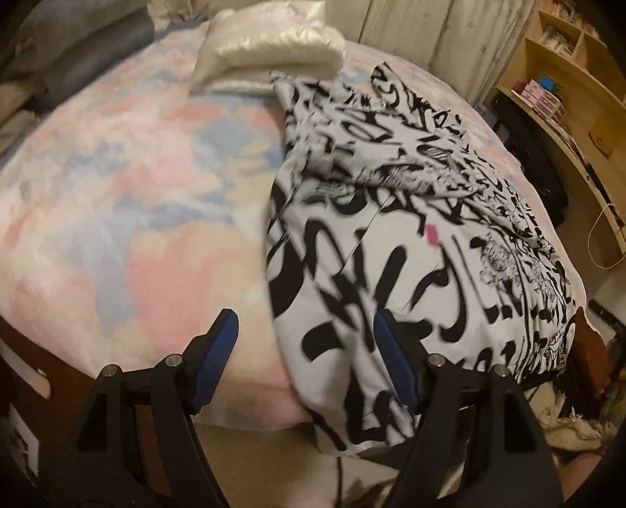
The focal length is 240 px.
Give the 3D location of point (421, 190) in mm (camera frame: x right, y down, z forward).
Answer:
(153, -78, 298)

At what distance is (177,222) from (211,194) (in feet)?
0.161

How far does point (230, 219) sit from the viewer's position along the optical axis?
0.717ft

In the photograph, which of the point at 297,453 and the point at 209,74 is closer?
the point at 297,453

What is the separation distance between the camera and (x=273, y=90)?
0.363 m

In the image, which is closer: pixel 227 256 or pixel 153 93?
pixel 227 256

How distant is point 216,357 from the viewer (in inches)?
3.43

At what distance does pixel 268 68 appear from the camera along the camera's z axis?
0.352 metres

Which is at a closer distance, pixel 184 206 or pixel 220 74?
pixel 184 206

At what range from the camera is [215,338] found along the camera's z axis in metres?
0.091

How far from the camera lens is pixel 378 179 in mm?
273

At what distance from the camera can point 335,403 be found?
0.126 metres

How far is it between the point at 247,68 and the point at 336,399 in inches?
19.01

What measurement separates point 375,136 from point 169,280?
0.375 m

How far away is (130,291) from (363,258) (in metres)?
0.192

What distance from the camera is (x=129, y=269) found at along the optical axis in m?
0.156

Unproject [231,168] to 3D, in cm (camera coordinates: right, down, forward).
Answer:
(-8.8, -9.0, 25.4)

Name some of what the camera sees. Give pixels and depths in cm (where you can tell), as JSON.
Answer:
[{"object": "wooden shelf", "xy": [575, 101]}, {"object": "folded shiny white jacket", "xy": [270, 58], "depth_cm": 32.9}]
